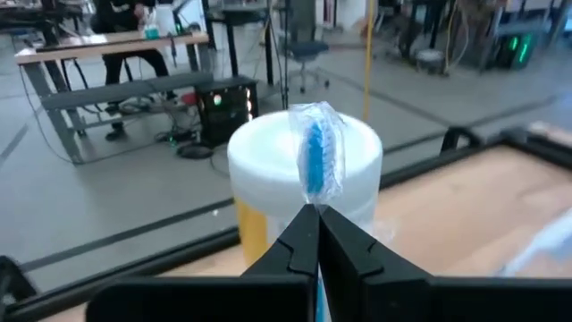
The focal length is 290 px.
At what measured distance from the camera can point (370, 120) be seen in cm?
276.1

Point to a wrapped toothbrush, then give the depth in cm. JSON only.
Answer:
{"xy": [315, 156], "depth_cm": 10.4}

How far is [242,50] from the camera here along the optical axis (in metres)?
3.69

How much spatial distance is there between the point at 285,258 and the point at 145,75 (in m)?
3.09

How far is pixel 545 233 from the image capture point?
39.4 cm

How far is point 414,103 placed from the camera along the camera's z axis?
309.2cm

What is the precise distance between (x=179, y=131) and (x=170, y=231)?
115.0 centimetres

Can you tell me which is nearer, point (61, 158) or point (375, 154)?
point (375, 154)

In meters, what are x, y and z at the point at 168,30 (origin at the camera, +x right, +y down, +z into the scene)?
(-0.902, -1.001, 2.164)

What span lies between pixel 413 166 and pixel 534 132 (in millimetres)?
315

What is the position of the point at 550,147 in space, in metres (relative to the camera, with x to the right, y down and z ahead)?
(0.514, -0.033, 0.561)

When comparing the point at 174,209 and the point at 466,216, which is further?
the point at 174,209

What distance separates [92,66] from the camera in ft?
9.75

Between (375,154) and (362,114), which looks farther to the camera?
(362,114)

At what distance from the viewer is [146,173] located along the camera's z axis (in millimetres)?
2136

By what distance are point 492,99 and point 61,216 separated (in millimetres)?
3969

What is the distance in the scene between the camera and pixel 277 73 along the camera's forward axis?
370.1 cm

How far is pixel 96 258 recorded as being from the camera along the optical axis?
147.0 centimetres
